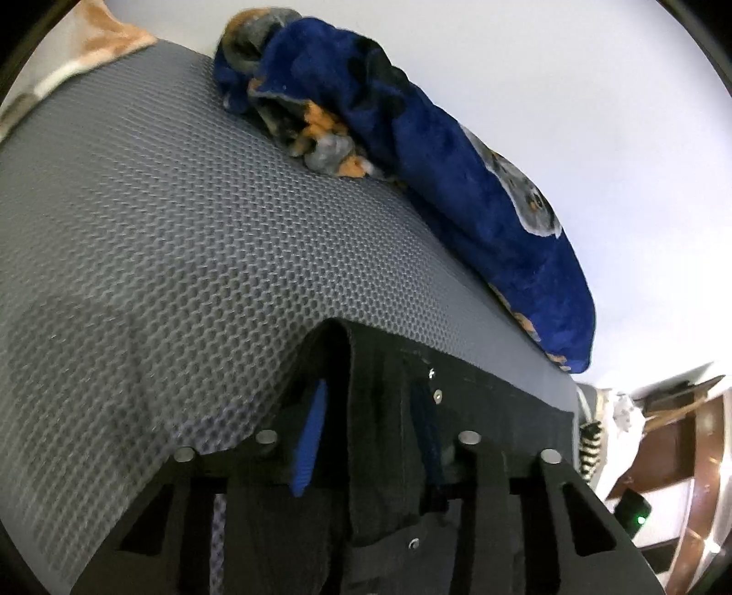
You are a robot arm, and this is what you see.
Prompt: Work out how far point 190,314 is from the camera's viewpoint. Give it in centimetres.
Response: ~10.5 centimetres

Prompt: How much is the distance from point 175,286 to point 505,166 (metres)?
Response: ~0.268 metres

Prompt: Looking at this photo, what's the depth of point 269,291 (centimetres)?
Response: ~13.4 centimetres

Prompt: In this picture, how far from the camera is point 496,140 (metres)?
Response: ~0.232 metres

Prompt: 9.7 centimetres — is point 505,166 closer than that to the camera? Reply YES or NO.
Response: NO

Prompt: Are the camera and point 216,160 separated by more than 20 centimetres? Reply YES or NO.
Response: NO

